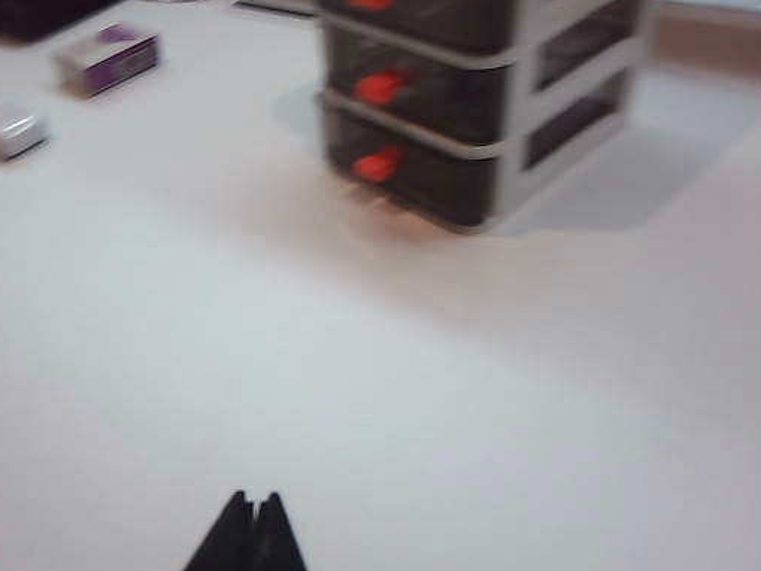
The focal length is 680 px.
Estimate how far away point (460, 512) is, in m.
0.261
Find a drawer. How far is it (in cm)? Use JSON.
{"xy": [463, 102], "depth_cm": 33.8}
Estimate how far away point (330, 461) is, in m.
0.284
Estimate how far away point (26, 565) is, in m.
0.264
